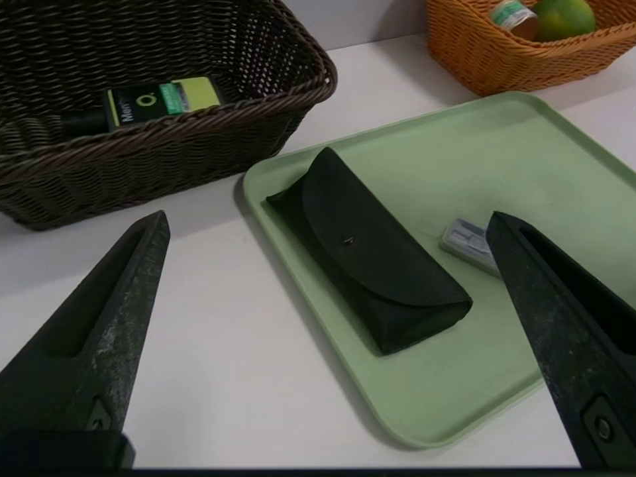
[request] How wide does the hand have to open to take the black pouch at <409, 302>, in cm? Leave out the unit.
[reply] 6.6
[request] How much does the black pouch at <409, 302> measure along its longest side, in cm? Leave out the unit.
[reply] 15.6
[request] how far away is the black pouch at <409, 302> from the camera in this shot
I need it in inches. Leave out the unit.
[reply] 11.3
